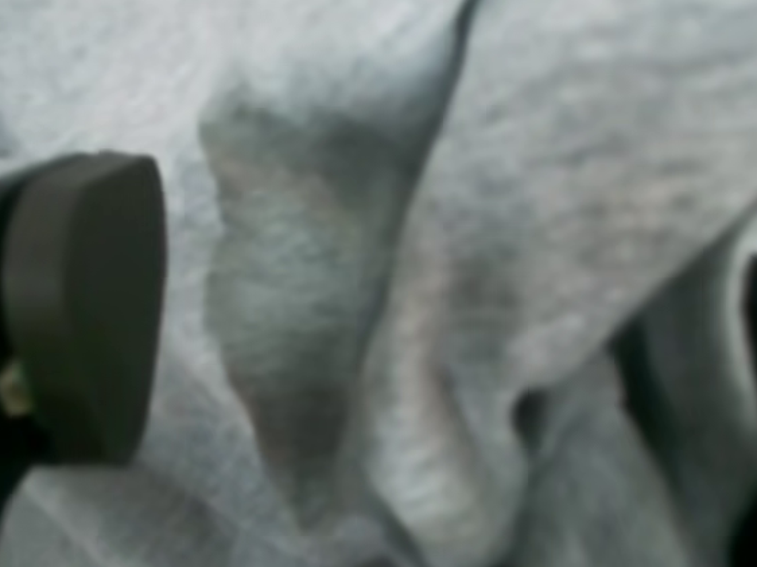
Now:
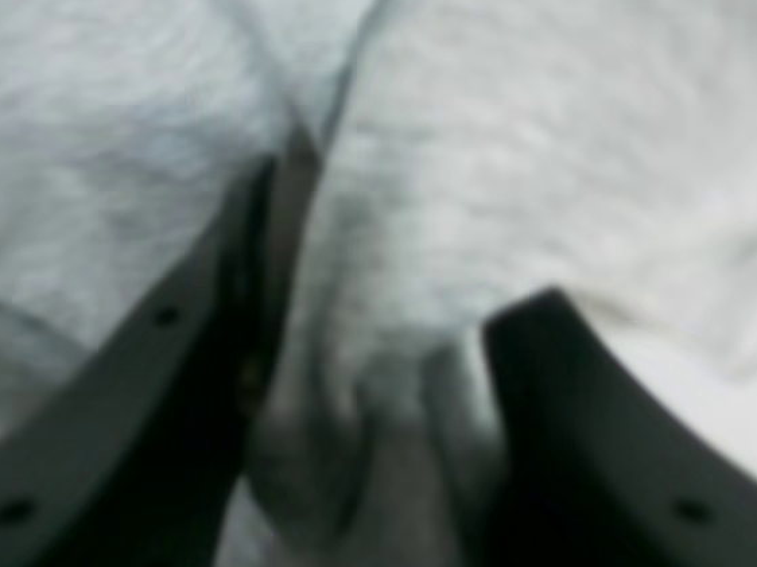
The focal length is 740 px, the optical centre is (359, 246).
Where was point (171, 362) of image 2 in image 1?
on the gripper
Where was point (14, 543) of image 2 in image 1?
on the gripper
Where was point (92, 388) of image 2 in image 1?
on the gripper
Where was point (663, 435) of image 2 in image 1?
on the gripper
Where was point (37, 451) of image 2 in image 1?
on the gripper
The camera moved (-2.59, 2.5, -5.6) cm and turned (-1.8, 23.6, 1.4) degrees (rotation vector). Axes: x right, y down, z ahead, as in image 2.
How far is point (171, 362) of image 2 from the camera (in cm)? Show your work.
Same point in image 1: it moves with the camera, so can't triangulate
Depth: about 7.7 cm
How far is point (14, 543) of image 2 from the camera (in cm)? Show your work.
Same point in image 1: it moves with the camera, so can't triangulate
Depth: about 5.4 cm
